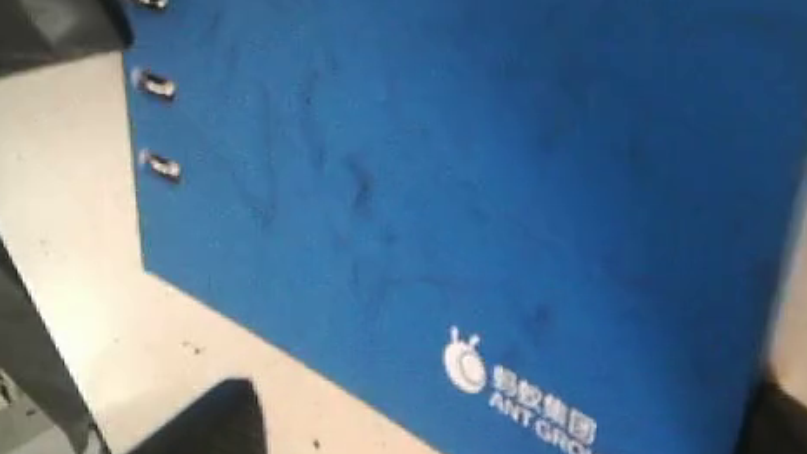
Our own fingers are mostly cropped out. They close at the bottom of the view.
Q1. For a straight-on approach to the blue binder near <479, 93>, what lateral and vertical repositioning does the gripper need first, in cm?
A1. 0.4 cm left, then 4.6 cm up

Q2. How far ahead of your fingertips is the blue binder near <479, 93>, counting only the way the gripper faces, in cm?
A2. 1.7 cm

